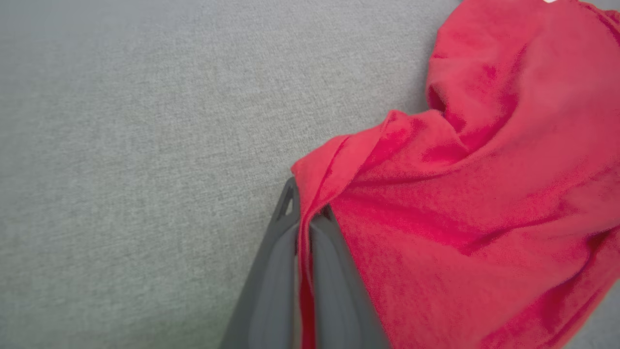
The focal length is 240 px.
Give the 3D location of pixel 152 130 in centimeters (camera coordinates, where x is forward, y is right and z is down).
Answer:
(13.7, -9.2, -2.3)

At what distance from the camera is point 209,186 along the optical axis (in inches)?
4.93

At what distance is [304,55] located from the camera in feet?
0.572

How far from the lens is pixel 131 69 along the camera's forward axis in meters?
0.159

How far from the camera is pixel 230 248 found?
0.373 ft

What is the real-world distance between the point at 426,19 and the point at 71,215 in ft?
0.956

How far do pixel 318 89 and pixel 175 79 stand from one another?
96 millimetres

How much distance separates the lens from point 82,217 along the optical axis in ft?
0.373

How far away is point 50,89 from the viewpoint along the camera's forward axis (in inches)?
5.81

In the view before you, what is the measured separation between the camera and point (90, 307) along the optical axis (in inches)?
3.91

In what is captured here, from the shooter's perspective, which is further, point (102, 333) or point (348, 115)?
point (348, 115)

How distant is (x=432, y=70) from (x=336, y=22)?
91 mm

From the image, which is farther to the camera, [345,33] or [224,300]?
[345,33]

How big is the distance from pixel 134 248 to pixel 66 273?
0.032 meters

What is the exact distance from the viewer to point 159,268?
4.24 inches

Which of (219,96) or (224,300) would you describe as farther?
(219,96)

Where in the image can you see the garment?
(484, 194)

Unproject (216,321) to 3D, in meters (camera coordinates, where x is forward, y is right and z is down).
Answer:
(0.102, -0.041, 0.067)
